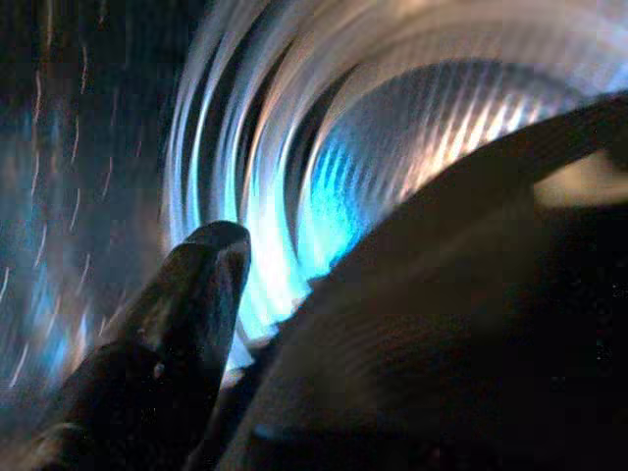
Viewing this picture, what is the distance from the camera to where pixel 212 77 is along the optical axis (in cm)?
42.2

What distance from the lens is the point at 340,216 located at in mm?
461

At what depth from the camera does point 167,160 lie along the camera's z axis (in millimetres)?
419

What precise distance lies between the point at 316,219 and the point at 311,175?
52 millimetres

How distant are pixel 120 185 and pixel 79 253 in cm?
7.3

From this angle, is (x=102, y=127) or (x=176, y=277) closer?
(x=176, y=277)

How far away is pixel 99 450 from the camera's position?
0.061m

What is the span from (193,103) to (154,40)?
2.69 inches

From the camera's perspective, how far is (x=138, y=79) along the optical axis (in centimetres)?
37.6

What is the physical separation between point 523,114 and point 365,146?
15.6 centimetres

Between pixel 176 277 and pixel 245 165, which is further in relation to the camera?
pixel 245 165

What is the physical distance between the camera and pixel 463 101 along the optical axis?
0.370 m

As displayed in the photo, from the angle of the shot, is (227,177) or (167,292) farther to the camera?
(227,177)

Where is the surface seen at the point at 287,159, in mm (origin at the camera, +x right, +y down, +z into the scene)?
(-30, -80, 460)

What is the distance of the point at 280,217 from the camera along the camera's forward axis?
471 millimetres

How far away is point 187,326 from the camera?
0.218ft

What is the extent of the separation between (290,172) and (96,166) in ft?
0.652

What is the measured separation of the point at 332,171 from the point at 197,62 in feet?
0.596

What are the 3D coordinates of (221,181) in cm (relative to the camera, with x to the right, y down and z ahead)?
(-10.5, -5.4, 44.9)

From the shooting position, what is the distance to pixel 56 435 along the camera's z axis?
60 mm

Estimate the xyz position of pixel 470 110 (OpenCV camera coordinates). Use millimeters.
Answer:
(144, -109, 368)
